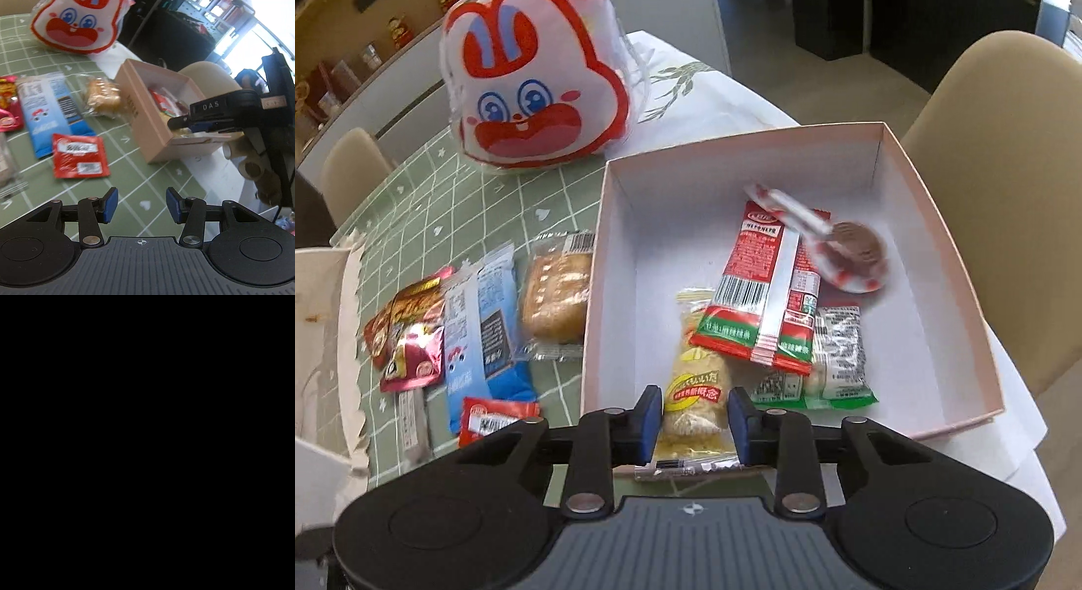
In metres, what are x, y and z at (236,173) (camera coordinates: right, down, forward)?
(0.237, 0.067, 0.404)

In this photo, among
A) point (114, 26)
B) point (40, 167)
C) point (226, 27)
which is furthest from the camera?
point (226, 27)

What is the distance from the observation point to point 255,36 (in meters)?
2.952

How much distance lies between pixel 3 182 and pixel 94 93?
0.186 metres

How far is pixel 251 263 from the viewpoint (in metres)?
0.042

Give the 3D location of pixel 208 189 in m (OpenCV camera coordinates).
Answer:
(0.123, 0.082, 0.317)

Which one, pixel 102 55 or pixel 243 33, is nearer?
pixel 102 55

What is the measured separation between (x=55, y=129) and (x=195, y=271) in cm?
21.9

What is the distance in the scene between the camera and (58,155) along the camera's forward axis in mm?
187

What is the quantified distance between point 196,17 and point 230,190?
88.89 inches

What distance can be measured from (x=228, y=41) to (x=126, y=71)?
207.1cm

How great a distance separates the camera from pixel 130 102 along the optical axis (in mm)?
294

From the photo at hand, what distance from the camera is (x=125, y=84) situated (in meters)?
0.304

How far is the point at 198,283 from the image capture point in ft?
0.125

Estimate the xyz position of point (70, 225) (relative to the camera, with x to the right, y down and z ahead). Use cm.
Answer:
(-8.4, 8.6, 15.9)

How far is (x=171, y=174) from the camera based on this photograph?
0.930ft

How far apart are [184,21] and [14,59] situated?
206.6 cm

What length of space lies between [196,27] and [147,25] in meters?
0.684

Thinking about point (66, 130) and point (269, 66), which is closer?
point (269, 66)

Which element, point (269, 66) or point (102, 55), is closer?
point (269, 66)

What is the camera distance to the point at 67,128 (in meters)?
0.214

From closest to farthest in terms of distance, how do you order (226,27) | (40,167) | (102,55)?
(40,167)
(102,55)
(226,27)

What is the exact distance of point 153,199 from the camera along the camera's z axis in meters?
0.237
